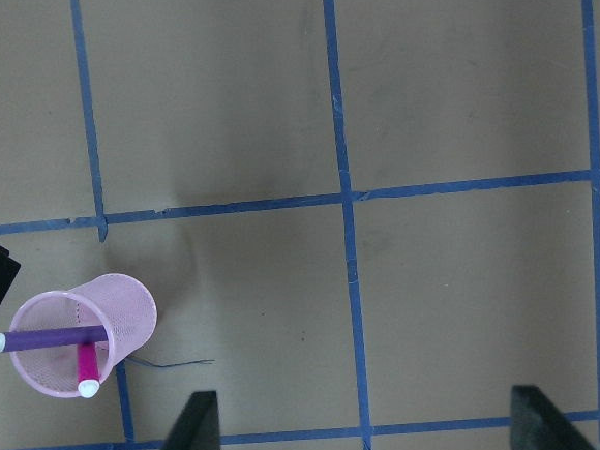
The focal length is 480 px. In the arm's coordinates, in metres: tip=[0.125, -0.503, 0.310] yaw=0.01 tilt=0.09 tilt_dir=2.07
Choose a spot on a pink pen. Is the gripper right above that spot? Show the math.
Pink pen: pixel (88, 367)
Where the gripper would land: (353, 273)
Gap right in the image ~ -0.215 m
Gap up in the image ~ -0.058 m
Image right, in the arm's axes = (cos(yaw), sin(yaw)) = (cos(0.01), sin(0.01)) = (1.000, 0.010)
Image up, in the arm's axes = (-sin(yaw), cos(yaw)) = (-0.010, 1.000)
Move = gap right * image right + gap up * image up = -0.215 * (1.000, 0.010) + (-0.058) * (-0.010, 1.000) = (-0.214, -0.060) m
Goal = tip + move = (0.125, -0.503) + (-0.214, -0.060) = (-0.089, -0.563) m
Distance to move = sqrt((-0.214)**2 + (-0.060)**2) = 0.222 m
Lined up (within 0.02 m)? 0.222 >= 0.02, so no
